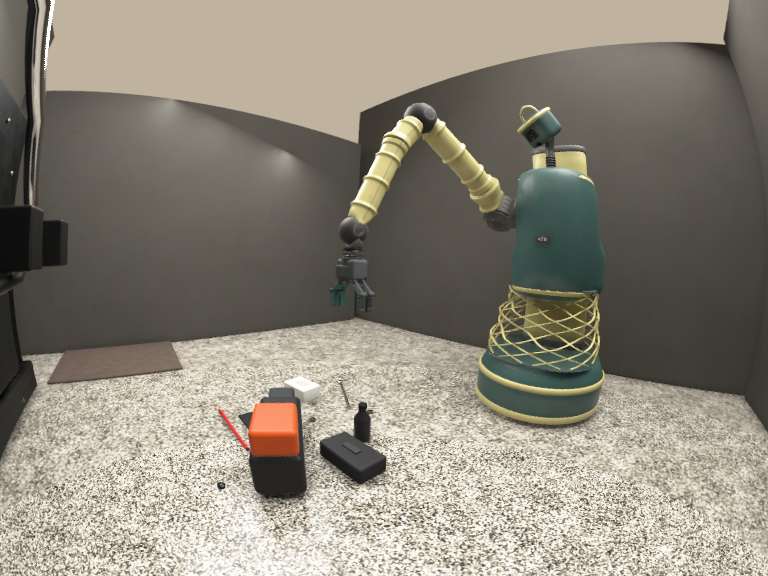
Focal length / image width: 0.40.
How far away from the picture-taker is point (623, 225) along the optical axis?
1.277 metres

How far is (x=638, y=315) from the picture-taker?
124.0 cm

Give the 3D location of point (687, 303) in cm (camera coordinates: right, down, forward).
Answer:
(155.4, 7.9, 103.2)

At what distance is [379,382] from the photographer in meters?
1.368

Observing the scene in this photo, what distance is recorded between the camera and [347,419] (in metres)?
1.017

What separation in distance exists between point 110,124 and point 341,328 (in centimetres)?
223.3

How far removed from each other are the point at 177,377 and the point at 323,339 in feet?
3.395

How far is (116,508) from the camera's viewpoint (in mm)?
384

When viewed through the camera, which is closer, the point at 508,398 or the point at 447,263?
the point at 508,398

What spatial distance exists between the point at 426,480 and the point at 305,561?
1.269 feet

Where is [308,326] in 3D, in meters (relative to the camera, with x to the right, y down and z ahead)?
(-0.601, 0.306, 2.393)

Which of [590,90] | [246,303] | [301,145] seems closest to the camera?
[590,90]

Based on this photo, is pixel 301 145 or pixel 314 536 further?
pixel 301 145

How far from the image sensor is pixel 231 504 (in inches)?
20.97

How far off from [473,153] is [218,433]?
2.092m

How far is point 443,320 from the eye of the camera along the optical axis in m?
2.153

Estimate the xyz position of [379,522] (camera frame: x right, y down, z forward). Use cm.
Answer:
(-1.0, 51.7, 54.3)

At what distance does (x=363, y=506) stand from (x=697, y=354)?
172.6 cm

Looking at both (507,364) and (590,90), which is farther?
(590,90)

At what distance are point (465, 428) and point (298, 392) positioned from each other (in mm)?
639

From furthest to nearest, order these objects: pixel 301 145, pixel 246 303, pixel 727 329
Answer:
pixel 301 145 > pixel 246 303 > pixel 727 329

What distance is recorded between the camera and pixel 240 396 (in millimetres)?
1101

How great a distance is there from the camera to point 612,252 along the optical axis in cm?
133.5
